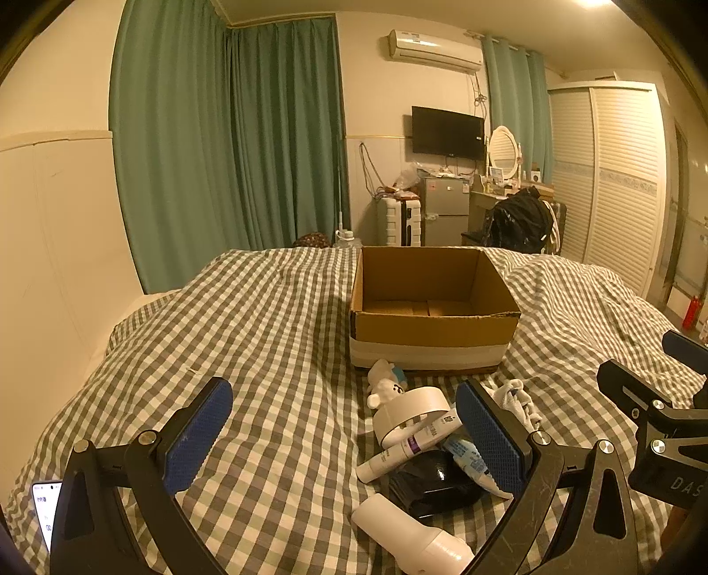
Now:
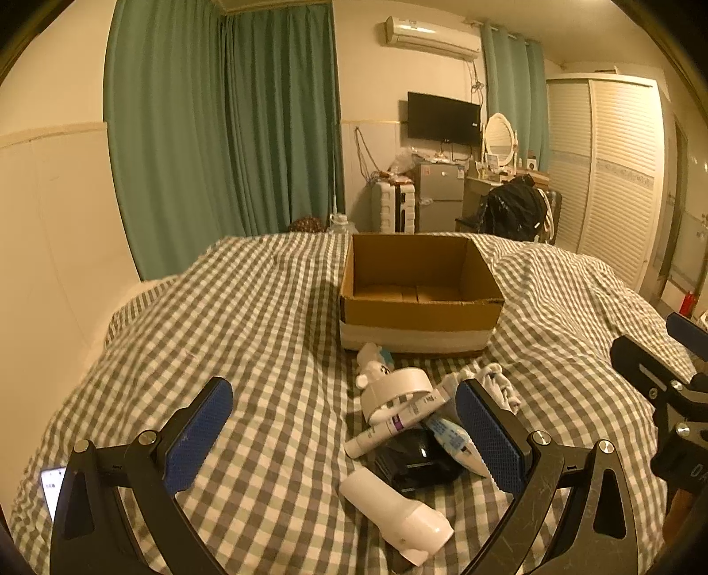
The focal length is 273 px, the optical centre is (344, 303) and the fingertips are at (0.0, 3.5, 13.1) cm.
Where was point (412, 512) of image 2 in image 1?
[431, 541]
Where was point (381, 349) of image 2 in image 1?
[393, 366]
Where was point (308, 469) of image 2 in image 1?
[318, 496]
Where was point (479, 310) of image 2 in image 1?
[494, 324]
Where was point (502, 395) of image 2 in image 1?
[524, 412]
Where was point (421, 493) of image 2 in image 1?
[438, 519]
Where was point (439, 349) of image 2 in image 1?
[453, 365]
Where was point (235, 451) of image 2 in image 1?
[238, 477]
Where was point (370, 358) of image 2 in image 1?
[382, 376]
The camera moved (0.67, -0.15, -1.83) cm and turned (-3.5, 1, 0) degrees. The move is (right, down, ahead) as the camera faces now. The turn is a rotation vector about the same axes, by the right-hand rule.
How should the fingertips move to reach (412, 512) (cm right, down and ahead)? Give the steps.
In image 1: (431, 541)
Lens distortion: too large to triangulate
Depth by eye ~ 14.9 cm
Right of the camera ~ 4.9 cm
Down from the camera ~ 15.1 cm
From the fingertips = (right, down, depth) - fingertips = (4.9, 15.1, 14.9) - (0.0, 3.5, 13.1) = (4.9, 11.6, 1.8) cm
Would the fingertips close on that exact spot? no
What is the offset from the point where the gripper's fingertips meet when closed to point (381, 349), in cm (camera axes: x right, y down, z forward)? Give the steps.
In image 1: (393, 366)
Lens distortion: small
Corrected for the turn = (393, 366) rotated by (3.5, -1, 0) degrees = (388, 348)
Disparity in x = 388 - 381 = 7 px, too small to triangulate
Depth by eye ~ 35.4 cm
Right of the camera ~ 4.9 cm
Down from the camera ~ 6.1 cm
From the fingertips = (right, down, depth) - fingertips = (4.9, 6.1, 35.4) - (0.0, 3.5, 13.1) = (4.9, 2.6, 22.3) cm
Would the fingertips close on that exact spot? no
